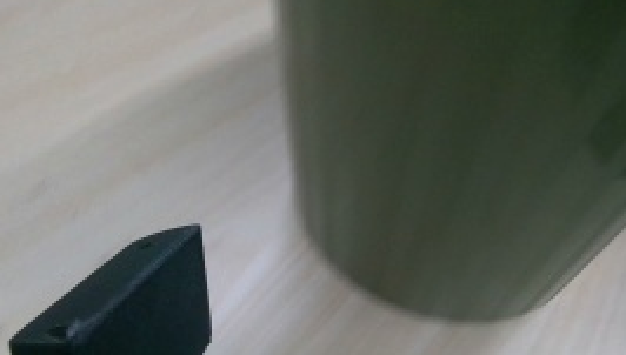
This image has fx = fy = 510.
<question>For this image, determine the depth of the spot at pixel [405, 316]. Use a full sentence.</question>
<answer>In this image, the depth of the spot at pixel [405, 316] is roughly 9.0 inches.</answer>
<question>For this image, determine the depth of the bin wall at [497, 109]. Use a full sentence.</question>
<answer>In this image, the depth of the bin wall at [497, 109] is roughly 5.2 inches.</answer>
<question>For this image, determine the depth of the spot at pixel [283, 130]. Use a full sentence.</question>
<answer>In this image, the depth of the spot at pixel [283, 130] is roughly 12.2 inches.</answer>
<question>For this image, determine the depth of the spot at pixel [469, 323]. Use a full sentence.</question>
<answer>In this image, the depth of the spot at pixel [469, 323] is roughly 8.9 inches.</answer>
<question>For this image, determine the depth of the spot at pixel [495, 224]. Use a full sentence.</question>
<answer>In this image, the depth of the spot at pixel [495, 224] is roughly 6.5 inches.</answer>
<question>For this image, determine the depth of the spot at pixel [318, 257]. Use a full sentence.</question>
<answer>In this image, the depth of the spot at pixel [318, 257] is roughly 9.8 inches.</answer>
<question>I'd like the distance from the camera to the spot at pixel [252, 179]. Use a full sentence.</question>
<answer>The depth of the spot at pixel [252, 179] is 11.1 inches.</answer>
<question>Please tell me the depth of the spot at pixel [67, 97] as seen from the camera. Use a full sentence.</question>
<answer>Relative to the camera, the spot at pixel [67, 97] sits at a depth of 12.6 inches.</answer>
